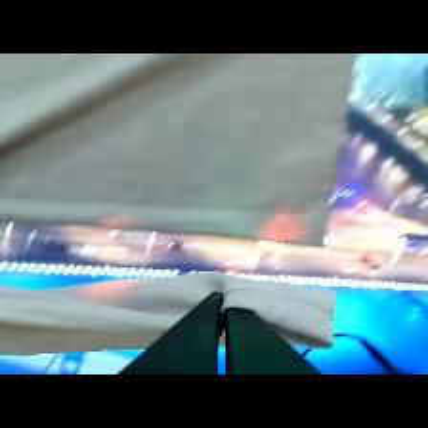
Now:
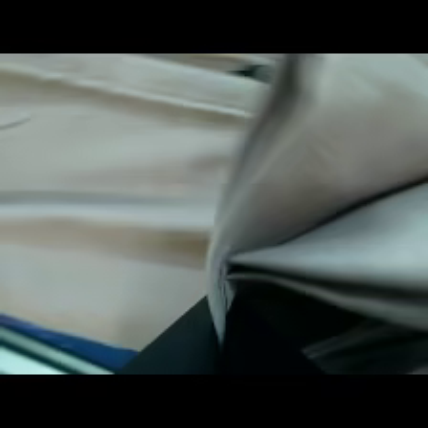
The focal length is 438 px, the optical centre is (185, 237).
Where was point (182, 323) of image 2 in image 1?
on the gripper
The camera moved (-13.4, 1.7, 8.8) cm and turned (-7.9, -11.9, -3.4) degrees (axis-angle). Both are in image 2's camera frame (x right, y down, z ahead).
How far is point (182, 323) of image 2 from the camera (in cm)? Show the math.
In image 1: it moves with the camera, so can't triangulate
Estimated depth ≈ 13.3 cm
